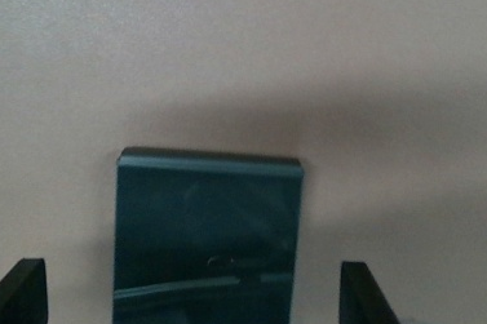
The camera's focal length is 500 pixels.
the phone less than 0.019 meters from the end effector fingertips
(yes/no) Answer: No.
